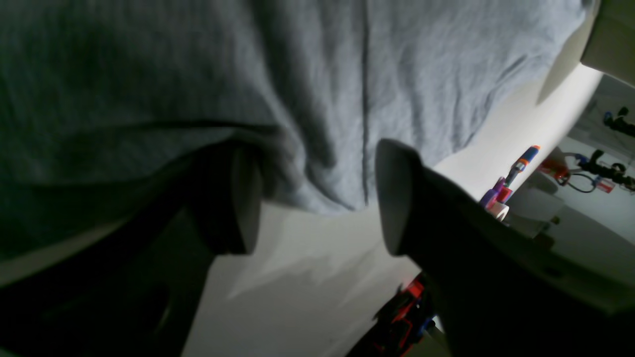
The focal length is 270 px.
Give me the depth of the spot at pixel 314,247. (in cm) Just the number.
17.7
Give me the depth of the spot at pixel 371,264. (in cm) Just the number.
27.1
Give me the depth of the spot at pixel 220,321. (in cm) Just the number.
16.4
Give me the depth of the spot at pixel 263,292. (in cm) Just the number.
17.5
